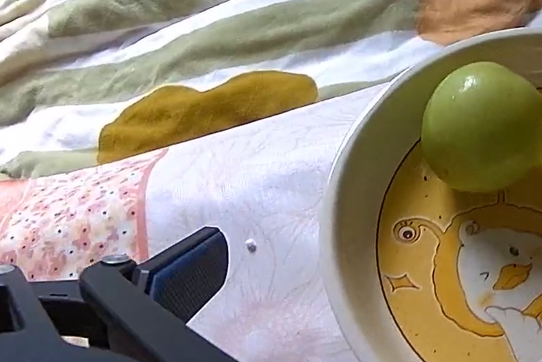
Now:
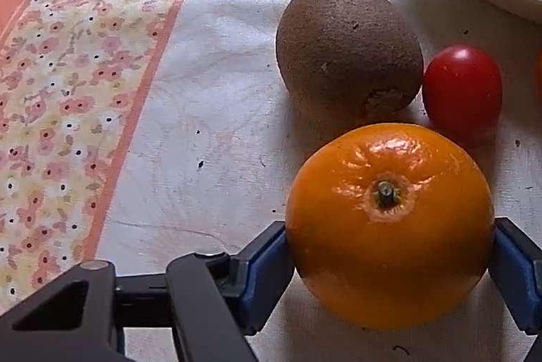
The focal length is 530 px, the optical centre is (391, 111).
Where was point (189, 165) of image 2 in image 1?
out of view
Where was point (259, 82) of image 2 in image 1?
out of view
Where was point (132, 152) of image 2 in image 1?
out of view
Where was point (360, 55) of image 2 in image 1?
out of view
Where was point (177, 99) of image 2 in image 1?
out of view
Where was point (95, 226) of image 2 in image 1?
out of view
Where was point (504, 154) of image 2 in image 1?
out of view
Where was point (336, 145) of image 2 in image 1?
out of view
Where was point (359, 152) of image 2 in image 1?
out of view
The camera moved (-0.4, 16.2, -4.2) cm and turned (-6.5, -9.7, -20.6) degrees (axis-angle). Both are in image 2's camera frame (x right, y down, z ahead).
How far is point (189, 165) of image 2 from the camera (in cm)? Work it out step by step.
Same point in image 1: out of view, so can't triangulate
Depth ≈ 19.2 cm
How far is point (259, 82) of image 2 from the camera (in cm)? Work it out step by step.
Same point in image 1: out of view, so can't triangulate
Depth ≈ 21.2 cm
